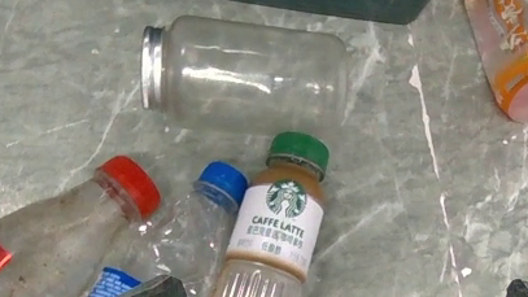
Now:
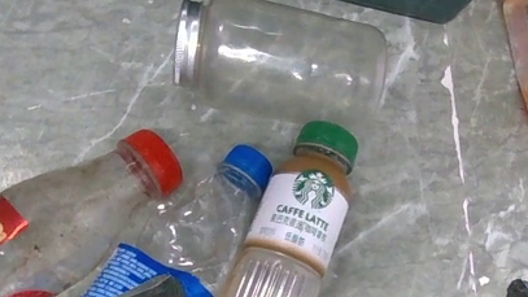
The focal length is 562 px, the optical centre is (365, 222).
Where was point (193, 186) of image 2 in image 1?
[172, 205]
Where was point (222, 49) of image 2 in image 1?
[187, 71]
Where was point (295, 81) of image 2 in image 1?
[263, 95]
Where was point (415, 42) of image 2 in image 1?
[380, 45]
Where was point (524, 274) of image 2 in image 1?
[506, 262]
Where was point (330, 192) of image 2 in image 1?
[303, 200]
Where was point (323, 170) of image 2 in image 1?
[295, 179]
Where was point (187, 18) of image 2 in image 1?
[149, 45]
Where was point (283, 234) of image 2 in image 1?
[260, 244]
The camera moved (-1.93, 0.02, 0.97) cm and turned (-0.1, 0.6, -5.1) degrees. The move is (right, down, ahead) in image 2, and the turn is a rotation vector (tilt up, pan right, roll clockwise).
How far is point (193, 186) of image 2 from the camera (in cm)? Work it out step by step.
Match in image 1: (172, 205)
Lens distortion: small
With the camera's turn undone = (172, 205) rotated by (0.1, -0.6, 5.1) degrees = (168, 187)
Shift in x = 168 − 193 = -25 px
Pixels from centre = 168 − 365 = -197 px
Depth = (focal length × move right − pixels from centre × move ahead) / shift = (562 × (-1.93) − (-197) × 0.97) / (-25) = (-1084.66 − (-191.09)) / (-25) = -893.57 / (-25) = 35.7 cm
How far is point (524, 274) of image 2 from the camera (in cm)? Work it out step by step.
Match in image 1: (506, 262)
Lens distortion: small
With the camera's turn undone = (506, 262) rotated by (0.1, -0.6, 5.1) degrees = (496, 273)
Shift in x = 496 − 524 = -28 px
Pixels from centre = 496 − 365 = 131 px
Depth = (focal length × move right − pixels from centre × move ahead) / shift = (562 × (-1.93) − 131 × 0.97) / (-28) = (-1084.66 − 127.07) / (-28) = -1211.73 / (-28) = 43.3 cm
